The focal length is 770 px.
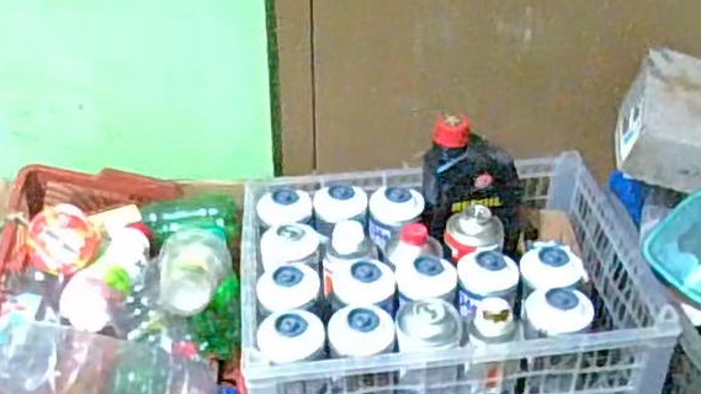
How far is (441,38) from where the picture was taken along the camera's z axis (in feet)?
3.070

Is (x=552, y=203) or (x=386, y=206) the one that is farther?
(x=552, y=203)

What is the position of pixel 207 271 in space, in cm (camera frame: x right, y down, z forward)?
(-13.6, 7.1, 73.0)

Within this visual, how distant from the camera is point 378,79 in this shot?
954mm

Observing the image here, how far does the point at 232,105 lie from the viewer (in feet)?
3.032

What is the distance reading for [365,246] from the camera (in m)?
0.856

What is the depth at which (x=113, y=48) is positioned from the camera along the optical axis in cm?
87.6

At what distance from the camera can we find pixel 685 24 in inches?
36.25

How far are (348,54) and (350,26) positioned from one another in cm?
3.4

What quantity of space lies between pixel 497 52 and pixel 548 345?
37.8 centimetres

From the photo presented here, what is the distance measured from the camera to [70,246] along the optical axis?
0.801m

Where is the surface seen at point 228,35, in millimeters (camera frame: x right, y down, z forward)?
(-138, -183, 887)

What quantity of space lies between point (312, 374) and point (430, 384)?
0.117 metres

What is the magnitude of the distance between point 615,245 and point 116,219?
0.564 meters

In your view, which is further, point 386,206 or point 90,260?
point 386,206

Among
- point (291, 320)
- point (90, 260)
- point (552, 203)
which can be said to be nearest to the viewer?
point (291, 320)

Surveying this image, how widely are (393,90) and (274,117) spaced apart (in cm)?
15.1

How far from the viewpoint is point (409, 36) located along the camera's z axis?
933 mm

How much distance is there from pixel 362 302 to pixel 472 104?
33.2 centimetres

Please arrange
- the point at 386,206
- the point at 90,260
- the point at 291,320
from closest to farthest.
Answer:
the point at 291,320 < the point at 90,260 < the point at 386,206

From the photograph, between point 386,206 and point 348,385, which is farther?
point 386,206

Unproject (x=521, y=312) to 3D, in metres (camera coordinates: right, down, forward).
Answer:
(0.174, 0.117, 0.776)

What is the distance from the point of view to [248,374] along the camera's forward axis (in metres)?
0.705
